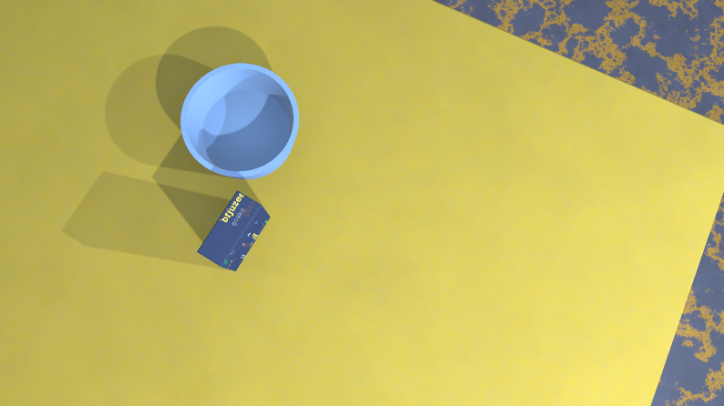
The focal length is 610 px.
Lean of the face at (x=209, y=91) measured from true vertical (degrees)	8
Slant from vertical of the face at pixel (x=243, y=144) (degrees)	90
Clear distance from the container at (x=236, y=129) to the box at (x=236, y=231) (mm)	16
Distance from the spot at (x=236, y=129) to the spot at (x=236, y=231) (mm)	118
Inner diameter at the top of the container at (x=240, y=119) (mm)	88
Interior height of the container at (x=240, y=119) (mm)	37
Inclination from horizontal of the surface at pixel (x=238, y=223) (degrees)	0
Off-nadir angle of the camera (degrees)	9
